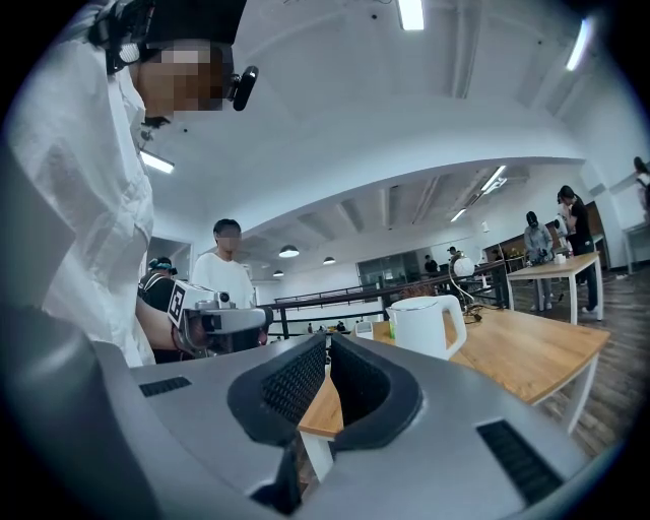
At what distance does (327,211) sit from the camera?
13.869 ft

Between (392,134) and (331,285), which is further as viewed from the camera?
(331,285)

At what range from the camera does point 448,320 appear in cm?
77.1

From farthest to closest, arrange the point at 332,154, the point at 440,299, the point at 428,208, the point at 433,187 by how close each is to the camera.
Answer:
the point at 428,208, the point at 433,187, the point at 332,154, the point at 440,299

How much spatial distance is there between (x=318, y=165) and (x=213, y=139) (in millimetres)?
1910

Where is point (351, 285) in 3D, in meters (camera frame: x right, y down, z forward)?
(0.992, 1.105, 5.979)

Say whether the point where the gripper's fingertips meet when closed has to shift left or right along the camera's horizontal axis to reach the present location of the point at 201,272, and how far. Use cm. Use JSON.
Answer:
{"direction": "left", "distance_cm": 72.9}

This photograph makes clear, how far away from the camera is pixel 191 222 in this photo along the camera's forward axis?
103.54 inches

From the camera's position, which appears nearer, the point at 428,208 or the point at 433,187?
the point at 433,187

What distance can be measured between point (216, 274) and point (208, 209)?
3081 mm

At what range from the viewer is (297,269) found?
6425 mm

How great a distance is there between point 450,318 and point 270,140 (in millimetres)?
3304

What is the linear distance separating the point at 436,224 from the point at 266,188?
6.113m

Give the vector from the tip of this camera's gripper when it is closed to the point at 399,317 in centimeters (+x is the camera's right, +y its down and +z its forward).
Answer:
(20.8, 11.1, 28.0)

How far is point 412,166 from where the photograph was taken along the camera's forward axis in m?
1.478

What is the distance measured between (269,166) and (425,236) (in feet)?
18.911

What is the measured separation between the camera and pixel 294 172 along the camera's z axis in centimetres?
207.9

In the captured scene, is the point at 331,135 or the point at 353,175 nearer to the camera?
the point at 353,175

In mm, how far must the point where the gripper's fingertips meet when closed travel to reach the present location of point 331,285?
6165

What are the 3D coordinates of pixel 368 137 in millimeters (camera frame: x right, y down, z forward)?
(565, -1651, 1751)

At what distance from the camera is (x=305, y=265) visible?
20.894ft

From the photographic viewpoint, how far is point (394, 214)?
5029 mm

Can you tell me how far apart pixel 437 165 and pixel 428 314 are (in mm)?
1879

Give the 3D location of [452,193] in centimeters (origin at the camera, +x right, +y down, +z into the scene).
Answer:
(403.6, -207.9, 391.4)

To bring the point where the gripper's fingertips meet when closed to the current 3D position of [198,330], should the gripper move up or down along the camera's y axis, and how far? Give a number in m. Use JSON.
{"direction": "down", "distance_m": 0.048}

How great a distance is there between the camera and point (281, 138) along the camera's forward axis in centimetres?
219.3

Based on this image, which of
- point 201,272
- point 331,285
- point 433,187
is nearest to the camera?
point 201,272
